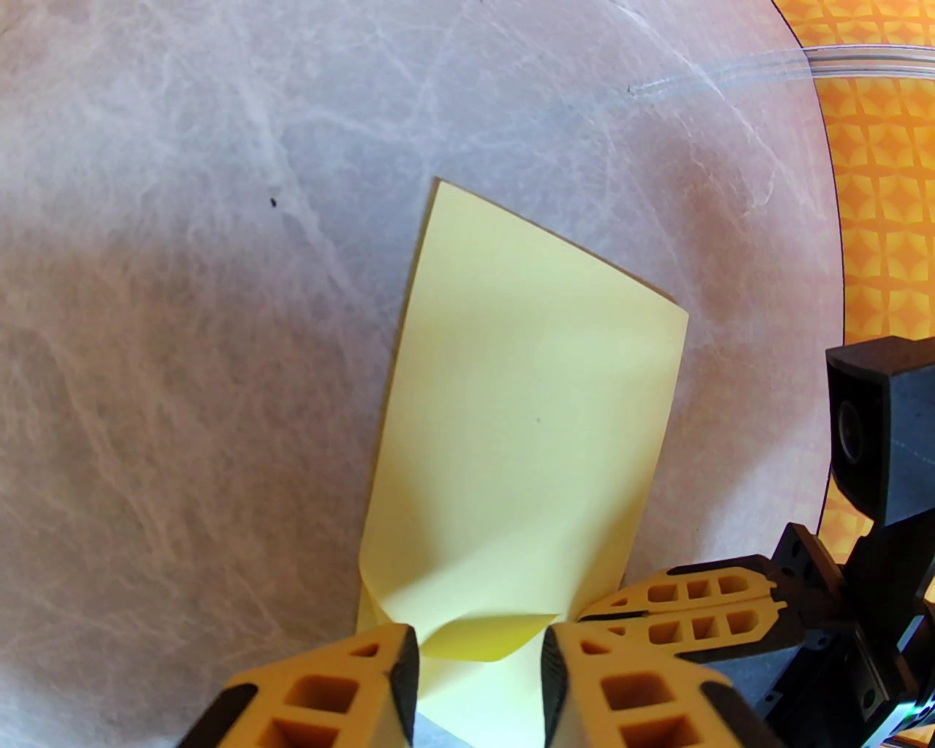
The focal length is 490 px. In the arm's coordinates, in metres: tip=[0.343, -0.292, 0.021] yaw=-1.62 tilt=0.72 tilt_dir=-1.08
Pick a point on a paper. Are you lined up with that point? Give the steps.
Paper: at (526, 409)
Spot straight below the gripper: (410, 598)
Error right in the picture ≈ 0.031 m
Error up in the picture ≈ 0.040 m
Picture right, in the arm's axes = (cos(yaw), sin(yaw)) = (cos(-1.62), sin(-1.62)) = (-0.049, -0.999)
Picture up, in the arm's axes = (-sin(yaw), cos(yaw)) = (0.999, -0.049)
Move = error right × picture right + error up × picture up = 0.031 × (-0.049, -0.999) + 0.040 × (0.999, -0.049) = (0.038, -0.033) m
Target = tip + move = (0.343, -0.292) + (0.038, -0.033) = (0.381, -0.325) m
Distance to move = √(0.038² + (-0.033)²) = 0.050 m
Lined up (within 0.02 m)? 0.050 ≥ 0.02, so no
